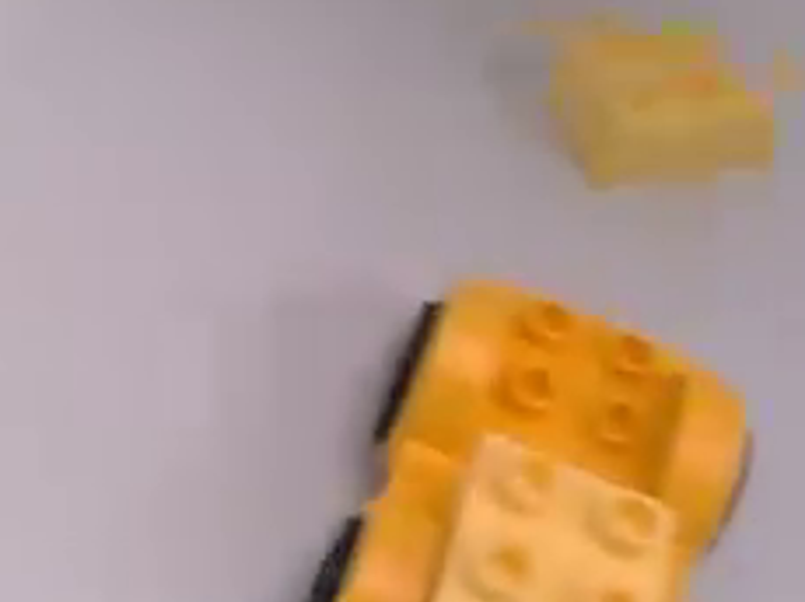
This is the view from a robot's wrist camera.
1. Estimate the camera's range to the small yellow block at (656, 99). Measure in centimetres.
30 cm
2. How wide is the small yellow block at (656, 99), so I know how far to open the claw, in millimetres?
50 mm
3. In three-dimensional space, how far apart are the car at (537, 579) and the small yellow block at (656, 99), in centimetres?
14 cm
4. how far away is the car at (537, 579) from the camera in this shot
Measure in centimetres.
20 cm
